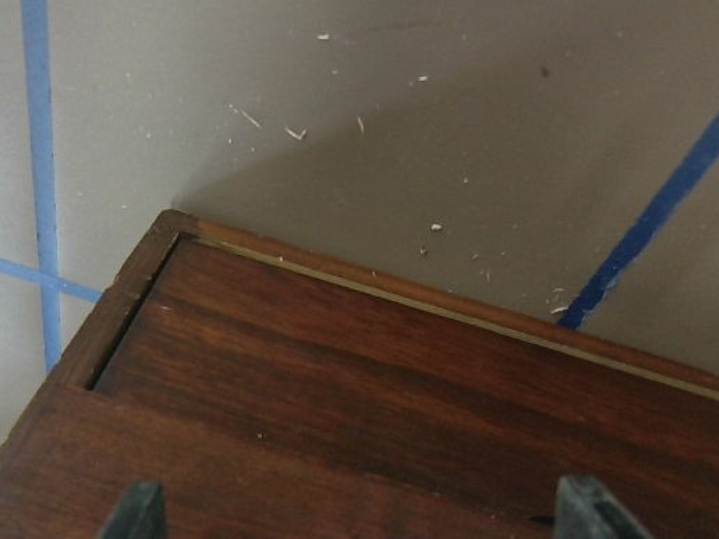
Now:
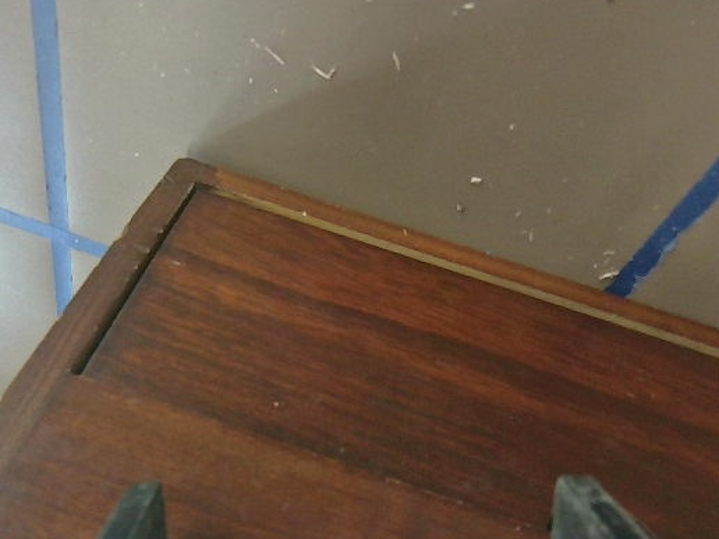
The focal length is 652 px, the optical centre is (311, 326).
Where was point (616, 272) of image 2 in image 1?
[566, 307]
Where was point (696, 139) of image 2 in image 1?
[627, 190]
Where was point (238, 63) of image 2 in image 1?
[218, 125]
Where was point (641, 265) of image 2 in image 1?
[588, 300]
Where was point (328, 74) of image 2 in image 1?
[299, 135]
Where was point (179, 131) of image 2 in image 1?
[163, 185]
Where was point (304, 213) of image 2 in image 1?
[281, 259]
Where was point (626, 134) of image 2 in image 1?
[566, 186]
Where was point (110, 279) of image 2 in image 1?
[104, 325]
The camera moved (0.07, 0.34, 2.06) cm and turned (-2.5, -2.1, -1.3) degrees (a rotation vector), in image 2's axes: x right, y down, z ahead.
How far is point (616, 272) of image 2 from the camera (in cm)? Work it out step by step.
Match in image 1: (566, 307)
Lens distortion: small
With the camera's turn undone = (566, 307) rotated by (2.5, 2.1, 1.3) degrees = (595, 284)
Disparity in x = 595 - 616 = -21 px
Pixels from centre = 595 - 311 = 284 px
Depth = (focal length * move right - pixels from centre * move ahead) / disparity = (652 * 0.07 - 284 * 2.06) / (-21) = (45.64 - 585.04) / (-21) = -539.4 / (-21) = 25.7 cm
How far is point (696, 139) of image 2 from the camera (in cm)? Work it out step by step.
Match in image 1: (627, 190)
Lens distortion: small
With the camera's turn undone = (627, 190) rotated by (2.5, 2.1, 1.3) degrees = (664, 165)
Disparity in x = 664 - 696 = -32 px
Pixels from centre = 664 - 311 = 353 px
Depth = (focal length * move right - pixels from centre * move ahead) / disparity = (652 * 0.07 - 353 * 2.06) / (-32) = (45.64 - 727.18) / (-32) = -681.54 / (-32) = 21.3 cm
